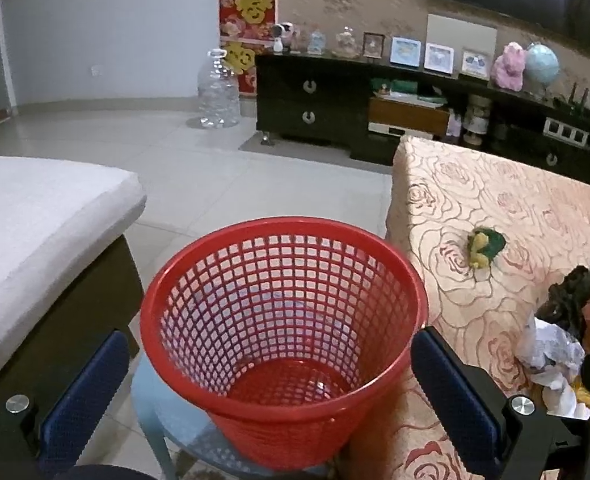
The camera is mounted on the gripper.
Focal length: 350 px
1. Tell me which of the point at column 462, row 93 and the point at column 419, row 213 is more distant from the lens. Reply in plain English.
It's the point at column 462, row 93.
2. Guess how far the point at column 68, row 341 is from the lens. Reply in plain English.
It's 1.4 feet away.
3. Estimate, in the real 3D scene, the distance from the point at column 419, row 213 to the point at column 177, row 201. Reply in plain English.
Roughly 3.2 feet.
4. Tell me how much more distant the point at column 362, row 138 is than the point at column 177, row 201. Reply in plain English.
Looks like 0.9 feet.
5. The point at column 343, row 5 is how far from the camera? Reply in plain English.
About 5.0 feet.
6. Depth to the point at column 104, row 240, please. Reply in plain English.
The camera is 1.5 feet from the point at column 104, row 240.
